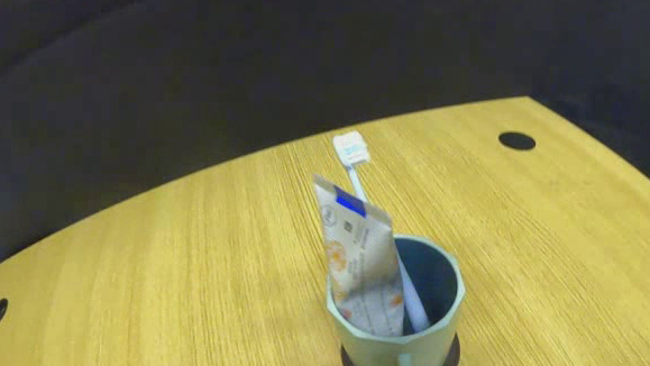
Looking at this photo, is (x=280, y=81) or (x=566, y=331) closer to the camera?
(x=566, y=331)

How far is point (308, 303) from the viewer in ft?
0.94

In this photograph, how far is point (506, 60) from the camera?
529mm

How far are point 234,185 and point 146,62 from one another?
23.5 cm

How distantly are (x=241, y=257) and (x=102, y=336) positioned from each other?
7.48 inches

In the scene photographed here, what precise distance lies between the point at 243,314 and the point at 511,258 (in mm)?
250

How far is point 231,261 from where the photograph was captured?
0.35 m

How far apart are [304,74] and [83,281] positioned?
1.408ft

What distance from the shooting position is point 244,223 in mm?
400

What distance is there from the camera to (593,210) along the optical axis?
1.030 feet

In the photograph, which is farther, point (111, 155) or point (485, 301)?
point (111, 155)

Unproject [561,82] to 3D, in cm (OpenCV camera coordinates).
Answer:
(43.9, -25.6, 57.3)

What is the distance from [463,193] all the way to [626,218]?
7.76 inches

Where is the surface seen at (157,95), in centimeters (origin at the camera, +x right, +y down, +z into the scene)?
(-23.3, -14.8, 45.2)

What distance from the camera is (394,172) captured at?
16.81 inches

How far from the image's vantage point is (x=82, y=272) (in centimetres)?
40.1

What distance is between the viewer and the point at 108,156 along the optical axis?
0.48 m

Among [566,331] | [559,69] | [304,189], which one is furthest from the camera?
[559,69]

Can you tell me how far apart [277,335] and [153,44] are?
0.42 m

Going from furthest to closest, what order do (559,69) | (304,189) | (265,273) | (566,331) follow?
(559,69) → (304,189) → (265,273) → (566,331)

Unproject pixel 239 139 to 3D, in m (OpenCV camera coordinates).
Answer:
(-0.129, -0.078, 0.534)

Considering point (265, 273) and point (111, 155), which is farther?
point (111, 155)

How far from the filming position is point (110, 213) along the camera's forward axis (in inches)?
19.74
